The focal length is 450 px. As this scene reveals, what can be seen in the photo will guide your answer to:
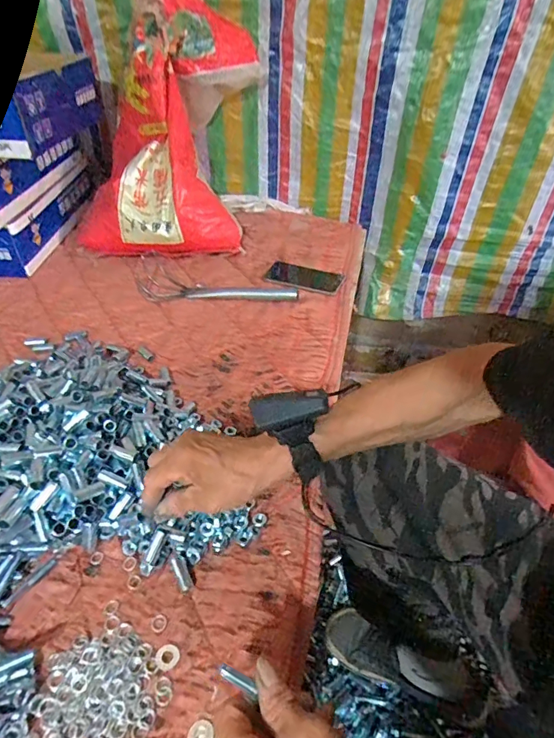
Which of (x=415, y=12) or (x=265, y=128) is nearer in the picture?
(x=415, y=12)

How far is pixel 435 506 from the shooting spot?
0.468 meters

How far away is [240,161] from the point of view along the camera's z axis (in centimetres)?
101.4

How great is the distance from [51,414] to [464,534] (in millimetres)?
487

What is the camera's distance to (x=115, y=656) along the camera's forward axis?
392 mm

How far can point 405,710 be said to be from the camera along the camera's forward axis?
0.691 meters

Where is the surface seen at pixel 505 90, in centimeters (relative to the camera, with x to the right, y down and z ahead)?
(41.1, -49.9, 81.6)

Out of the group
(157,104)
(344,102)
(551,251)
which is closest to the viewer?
(157,104)

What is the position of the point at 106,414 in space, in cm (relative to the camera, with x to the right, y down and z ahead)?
(-20.6, 5.5, 53.2)

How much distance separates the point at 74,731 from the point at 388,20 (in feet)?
3.296

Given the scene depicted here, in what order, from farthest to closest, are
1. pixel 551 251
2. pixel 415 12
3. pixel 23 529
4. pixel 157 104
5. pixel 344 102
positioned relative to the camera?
pixel 551 251, pixel 344 102, pixel 157 104, pixel 415 12, pixel 23 529

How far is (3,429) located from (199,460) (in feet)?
0.940

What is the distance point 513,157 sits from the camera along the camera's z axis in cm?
91.8

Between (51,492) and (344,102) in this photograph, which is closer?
(51,492)

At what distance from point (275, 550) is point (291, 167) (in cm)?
83.5

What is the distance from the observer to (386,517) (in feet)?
1.550

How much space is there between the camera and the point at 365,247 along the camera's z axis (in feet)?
3.701

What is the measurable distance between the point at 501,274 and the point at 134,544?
1.025 meters

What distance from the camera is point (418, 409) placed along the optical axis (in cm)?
41.8

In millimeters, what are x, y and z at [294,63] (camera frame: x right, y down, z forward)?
(32, -573, 846)

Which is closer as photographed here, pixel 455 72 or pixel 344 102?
pixel 455 72

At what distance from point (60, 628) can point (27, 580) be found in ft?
0.204

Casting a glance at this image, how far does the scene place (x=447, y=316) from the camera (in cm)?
120.2
